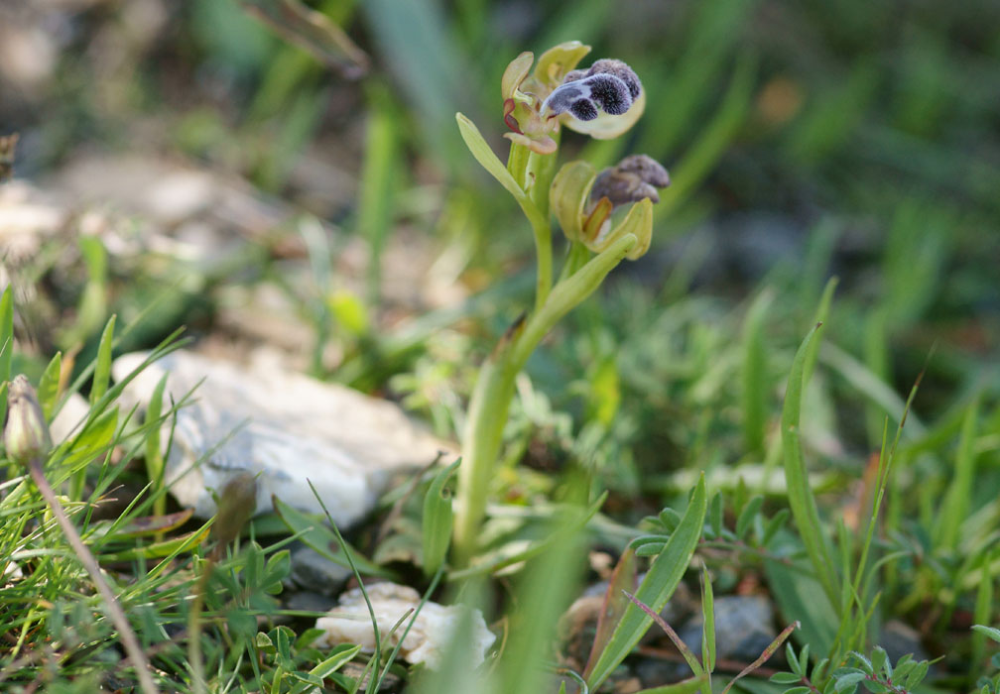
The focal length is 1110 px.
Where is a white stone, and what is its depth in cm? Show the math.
Pixel: (277, 434)
Edge pixels: (124, 398), (430, 461)
Size in pixels = √((430 − 124)² + (461 − 398)²) = 312 px
Physical size ≈ 6.1 cm
Distance = focal length × physical size / size in pixels = 1110 × 6.1 / 312 = 21.7 cm
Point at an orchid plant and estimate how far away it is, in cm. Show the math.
Pixel: (574, 213)
Edge pixels: (466, 561), (598, 61)
Size in pixels = √((598 − 466)² + (561 − 61)²) = 517 px
Physical size ≈ 9.0 cm
Distance = focal length × physical size / size in pixels = 1110 × 9.0 / 517 = 19.3 cm
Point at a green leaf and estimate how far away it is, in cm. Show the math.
Pixel: (801, 477)
Edge pixels: (807, 335), (831, 603)
Size in pixels = √((831 − 807)² + (603 − 335)²) = 269 px
Physical size ≈ 4.8 cm
Distance = focal length × physical size / size in pixels = 1110 × 4.8 / 269 = 19.8 cm
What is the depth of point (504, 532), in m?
0.217
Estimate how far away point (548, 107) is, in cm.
18.0
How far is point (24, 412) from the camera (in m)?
0.161
